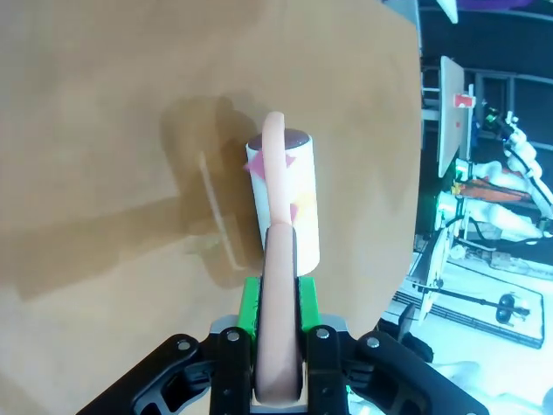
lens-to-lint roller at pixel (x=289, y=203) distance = 0.18 meters
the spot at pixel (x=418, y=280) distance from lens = 1.67 meters
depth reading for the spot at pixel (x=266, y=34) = 0.22 meters
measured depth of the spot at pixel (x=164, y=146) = 0.17 meters
